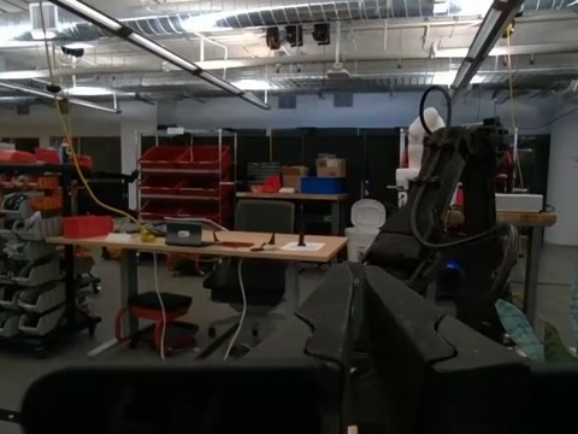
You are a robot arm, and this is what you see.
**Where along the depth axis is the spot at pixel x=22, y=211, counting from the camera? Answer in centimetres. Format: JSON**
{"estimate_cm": 245.0}

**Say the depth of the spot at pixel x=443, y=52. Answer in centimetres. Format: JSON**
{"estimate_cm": 389.5}

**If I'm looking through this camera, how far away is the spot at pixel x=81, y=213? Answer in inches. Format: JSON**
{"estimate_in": 105.6}

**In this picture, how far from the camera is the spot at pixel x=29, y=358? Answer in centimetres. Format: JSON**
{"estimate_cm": 252.3}

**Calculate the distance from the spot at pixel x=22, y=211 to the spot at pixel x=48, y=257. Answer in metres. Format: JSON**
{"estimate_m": 0.343}

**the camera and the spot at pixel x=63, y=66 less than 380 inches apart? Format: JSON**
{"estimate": true}

